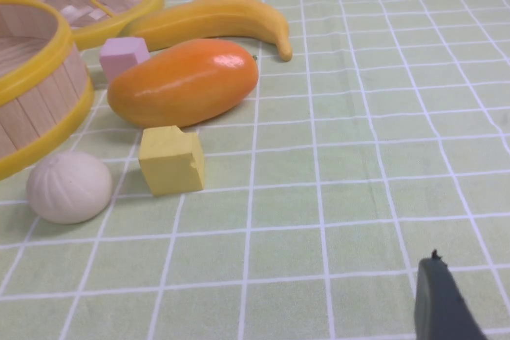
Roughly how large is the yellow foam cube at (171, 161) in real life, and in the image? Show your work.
Physical size ~ 4.7 cm
Edges: (167, 127), (175, 192)
Size in the image = sqrt((175 - 167)**2 + (192 - 127)**2) = 65 px
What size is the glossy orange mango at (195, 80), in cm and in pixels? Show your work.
Physical size ~ 11.9 cm
Edges: (117, 114), (252, 56)
Size in the image = sqrt((252 - 117)**2 + (114 - 56)**2) = 147 px
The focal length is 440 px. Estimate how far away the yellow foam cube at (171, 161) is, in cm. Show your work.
Depth = focal length * physical size / size in the image = 440 * 4.7 / 65 = 31.8 cm
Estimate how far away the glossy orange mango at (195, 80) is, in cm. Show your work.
Depth = focal length * physical size / size in the image = 440 * 11.9 / 147 = 35.6 cm
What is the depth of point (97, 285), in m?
0.263
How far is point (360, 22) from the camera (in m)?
0.502
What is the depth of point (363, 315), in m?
0.242
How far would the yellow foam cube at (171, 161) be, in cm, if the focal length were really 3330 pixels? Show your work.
Depth = focal length * physical size / size in the image = 3330 * 4.7 / 65 = 240.8 cm
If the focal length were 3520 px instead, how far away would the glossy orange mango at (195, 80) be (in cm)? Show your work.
Depth = focal length * physical size / size in the image = 3520 * 11.9 / 147 = 285.0 cm
